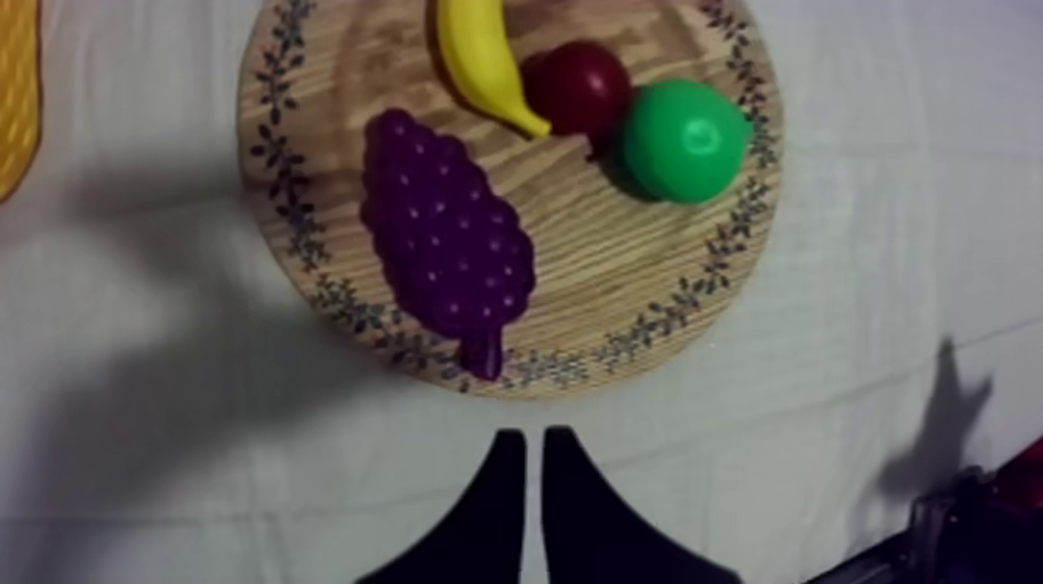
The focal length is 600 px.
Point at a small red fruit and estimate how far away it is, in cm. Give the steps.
Pixel: (579, 84)
Opposite edges: (526, 88), (632, 88)
Size in the image = 632 - 526 = 106 px
Physical size ≈ 5.6 cm
Distance = focal length · physical size / size in the image = 600 · 5.6 / 106 = 31.7 cm
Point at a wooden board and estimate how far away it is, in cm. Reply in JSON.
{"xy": [621, 271], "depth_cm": 34.9}
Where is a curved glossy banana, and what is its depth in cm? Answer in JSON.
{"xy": [481, 64], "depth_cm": 29.8}
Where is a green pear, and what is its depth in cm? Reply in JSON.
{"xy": [685, 142], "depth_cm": 29.7}
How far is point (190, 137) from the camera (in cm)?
29.3
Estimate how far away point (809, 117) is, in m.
0.379
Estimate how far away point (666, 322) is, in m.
0.351
